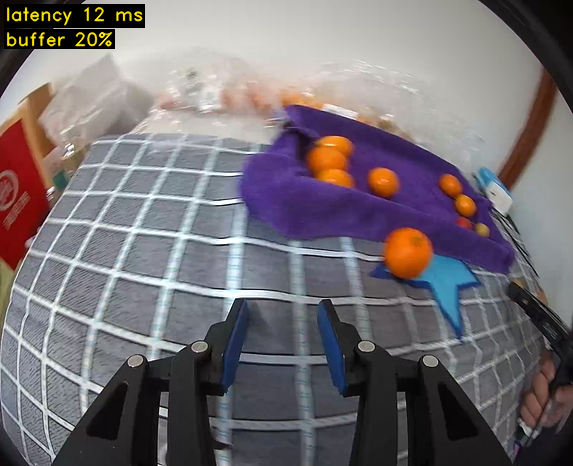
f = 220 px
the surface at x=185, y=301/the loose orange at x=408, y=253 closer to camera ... the surface at x=185, y=301
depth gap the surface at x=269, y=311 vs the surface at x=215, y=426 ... 4.7 cm
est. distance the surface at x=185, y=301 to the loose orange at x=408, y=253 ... 15.6 cm
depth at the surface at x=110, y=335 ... 9.2 cm
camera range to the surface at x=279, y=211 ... 14.7 cm
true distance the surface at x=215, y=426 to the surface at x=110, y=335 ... 7.9 cm
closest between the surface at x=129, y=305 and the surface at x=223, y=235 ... the surface at x=129, y=305
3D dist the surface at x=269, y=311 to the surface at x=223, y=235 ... 6.4 cm
